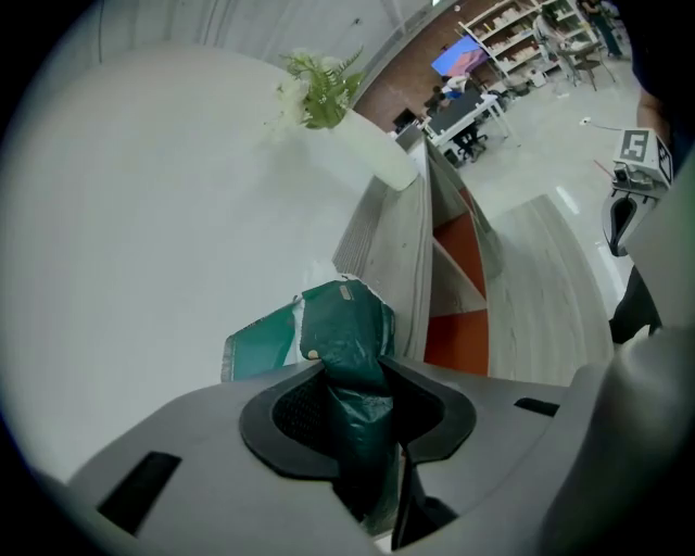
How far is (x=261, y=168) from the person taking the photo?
0.734 feet

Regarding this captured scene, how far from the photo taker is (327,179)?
11.80 inches

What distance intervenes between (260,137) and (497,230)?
97.2 centimetres

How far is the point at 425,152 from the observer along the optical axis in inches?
12.59

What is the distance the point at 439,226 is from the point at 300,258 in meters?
0.461

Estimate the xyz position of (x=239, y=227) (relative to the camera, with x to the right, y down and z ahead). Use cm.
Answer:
(-14.7, -6.5, 18.7)

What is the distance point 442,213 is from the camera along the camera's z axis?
443 millimetres

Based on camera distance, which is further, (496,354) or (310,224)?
(496,354)

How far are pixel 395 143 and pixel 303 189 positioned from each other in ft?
0.640

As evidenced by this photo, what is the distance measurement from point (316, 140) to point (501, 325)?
0.795m

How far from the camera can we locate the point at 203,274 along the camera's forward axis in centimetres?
15.0

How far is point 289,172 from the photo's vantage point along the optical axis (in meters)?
0.253

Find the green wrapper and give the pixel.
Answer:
[344, 326]

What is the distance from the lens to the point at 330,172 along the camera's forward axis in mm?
312

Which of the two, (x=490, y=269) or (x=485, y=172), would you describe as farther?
(x=485, y=172)

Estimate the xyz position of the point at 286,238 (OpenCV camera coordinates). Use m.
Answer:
(-0.092, -0.055, 0.221)

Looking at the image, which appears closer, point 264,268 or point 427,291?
point 427,291

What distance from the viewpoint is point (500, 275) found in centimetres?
52.8
